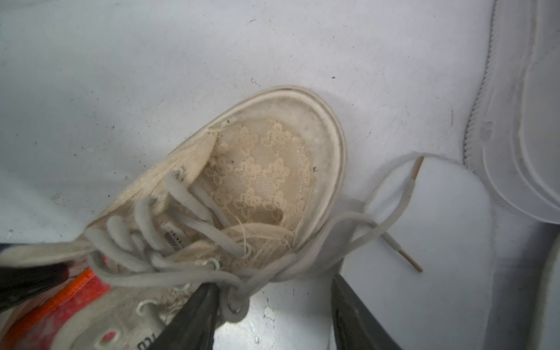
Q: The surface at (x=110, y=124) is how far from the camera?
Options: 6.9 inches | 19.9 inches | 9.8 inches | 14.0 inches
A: 6.9 inches
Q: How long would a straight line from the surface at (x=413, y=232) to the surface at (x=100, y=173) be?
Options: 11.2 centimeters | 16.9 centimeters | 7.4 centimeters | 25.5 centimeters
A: 25.5 centimeters
